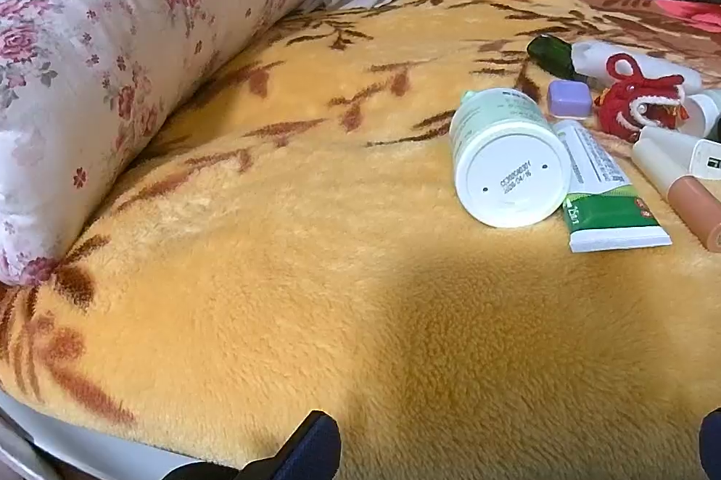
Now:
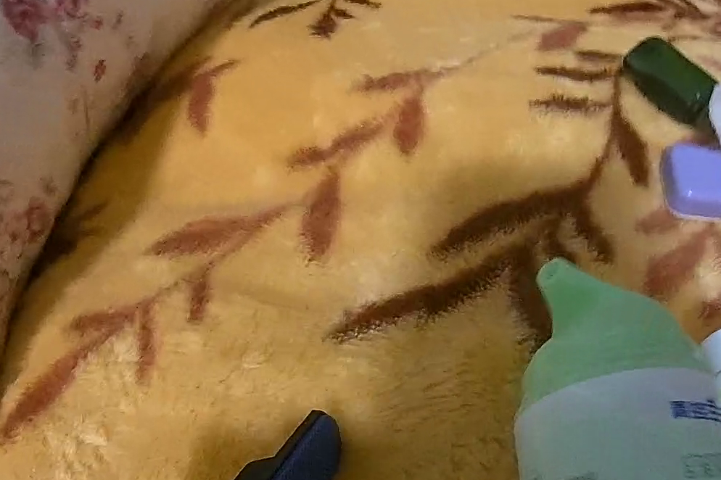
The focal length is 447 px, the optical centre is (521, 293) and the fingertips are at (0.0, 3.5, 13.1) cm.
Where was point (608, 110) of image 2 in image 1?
[517, 74]
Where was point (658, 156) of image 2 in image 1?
[546, 92]
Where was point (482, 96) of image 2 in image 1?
[442, 71]
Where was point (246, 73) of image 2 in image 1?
[291, 66]
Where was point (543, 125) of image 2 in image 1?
[476, 80]
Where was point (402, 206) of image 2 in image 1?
[397, 113]
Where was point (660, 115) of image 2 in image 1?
[551, 76]
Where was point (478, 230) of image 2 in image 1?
[439, 118]
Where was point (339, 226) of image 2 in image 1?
[362, 121]
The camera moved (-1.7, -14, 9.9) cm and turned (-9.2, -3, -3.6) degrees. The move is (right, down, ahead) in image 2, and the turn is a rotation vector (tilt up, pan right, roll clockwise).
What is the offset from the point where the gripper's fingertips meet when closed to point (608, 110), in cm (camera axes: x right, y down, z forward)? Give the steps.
Match in image 1: (517, 74)
Lens distortion: too large to triangulate
Depth by eye: about 20.2 cm
Right of the camera: about 4.3 cm
Down from the camera: about -8.9 cm
Offset = (right, down, depth) - fingertips = (4.3, -8.9, 20.2) - (0.0, 3.5, 13.1) = (4.3, -12.4, 7.1) cm
Between the fingers? no
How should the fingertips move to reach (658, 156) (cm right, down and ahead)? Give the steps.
Match in image 1: (546, 92)
Lens distortion: too large to triangulate
Depth by eye: about 19.2 cm
Right of the camera: about 6.3 cm
Down from the camera: about -6.3 cm
Offset = (right, down, depth) - fingertips = (6.3, -6.3, 19.2) - (0.0, 3.5, 13.1) = (6.3, -9.8, 6.1) cm
Between the fingers? no
